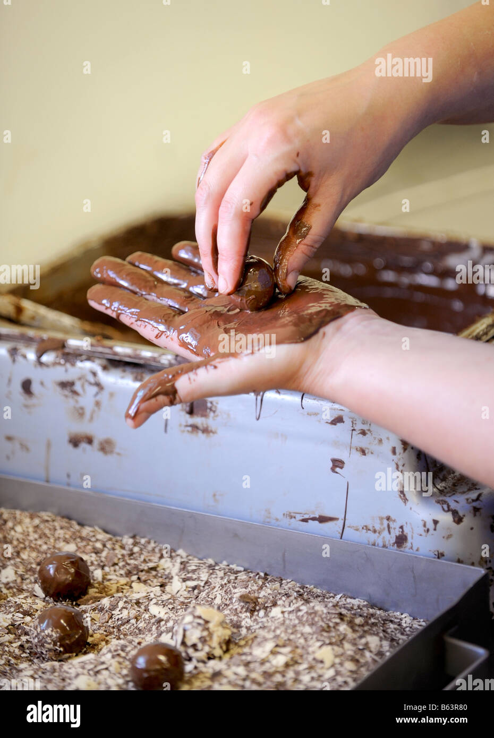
(1) will need to grip the round truffle at column 202, row 633, how wide is it
[cm] Round it.
Solution: Approximately 3 cm.
(2) I want to know how far the round truffle at column 202, row 633 is from the chocolate truffle ball at column 59, row 632. [cm] Round it.
Solution: Approximately 9 cm.
(3) Quick one: depth of the round truffle at column 202, row 633? [cm] Round it.
Solution: Approximately 47 cm.
(4) Could you tell me the width of the chocolate truffle ball at column 59, row 632? [cm] Round it.
Solution: Approximately 3 cm.
